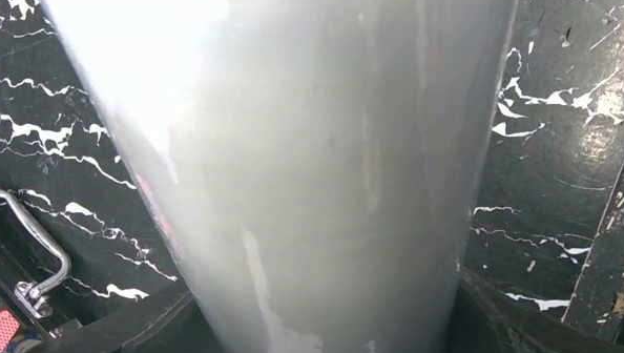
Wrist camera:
Q1. Measured from the camera, is the spot at (459, 203) farther than the spot at (324, 16)? (Y/N)
A1. Y

Q2. Check whether the distance from the camera to the spot at (485, 60) is below 4 cm. (Y/N)
A2. N

Q3. Distance from camera to the spot at (236, 241): does it exceed 10 cm? (Y/N)
A3. N

Q4. depth from camera for the spot at (217, 196)
Give it in centimeters.
A4. about 6.6 cm

Q5. I want to know how far the spot at (200, 167) is from the camera. Give it in centimeters.
A5. about 6.4 cm

Q6. Could you estimate how far the spot at (452, 226) is from the camera? Give it in centimeters.
A6. about 7.9 cm

